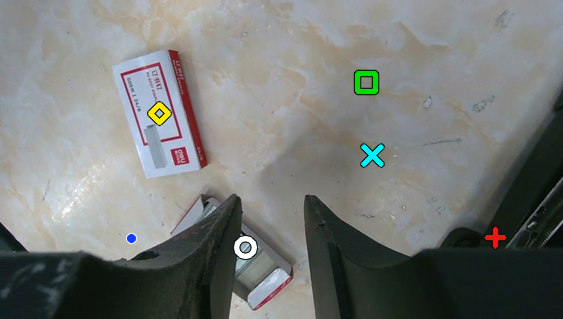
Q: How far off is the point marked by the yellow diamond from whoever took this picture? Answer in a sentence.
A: The camera sees the point marked by the yellow diamond at a depth of 6.4 inches.
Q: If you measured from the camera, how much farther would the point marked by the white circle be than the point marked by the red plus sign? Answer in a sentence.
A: Relative to the camera, the point marked by the white circle is deeper than the point marked by the red plus sign by 1.7 inches.
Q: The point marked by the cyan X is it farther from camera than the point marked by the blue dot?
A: No.
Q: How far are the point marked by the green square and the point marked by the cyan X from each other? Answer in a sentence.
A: As the crow flies, the point marked by the green square to the point marked by the cyan X is 1.5 inches.
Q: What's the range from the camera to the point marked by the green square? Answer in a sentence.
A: The z-distance from the camera to the point marked by the green square is 5.8 inches.
